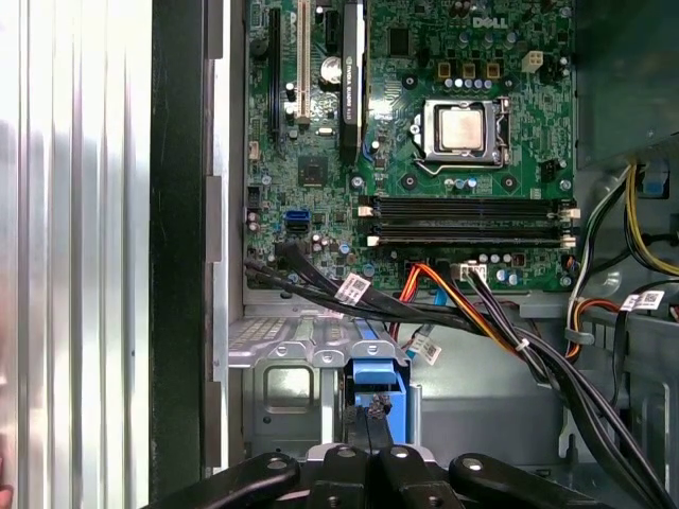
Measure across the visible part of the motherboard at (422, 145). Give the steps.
Real size ≈ 24.5 cm
Edges: (247, 145), (573, 145)
Size in pixels = 573 - 247 = 326 px
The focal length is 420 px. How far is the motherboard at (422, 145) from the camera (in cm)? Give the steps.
Depth = focal length × real size / size in pixels = 420 × 24.5 / 326 = 31.6 cm
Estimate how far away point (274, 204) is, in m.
0.306
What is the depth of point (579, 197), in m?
0.326
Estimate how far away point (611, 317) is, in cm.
26.5
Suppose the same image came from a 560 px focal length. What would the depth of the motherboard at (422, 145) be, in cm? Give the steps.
Depth = focal length × real size / size in pixels = 560 × 24.5 / 326 = 42.1 cm
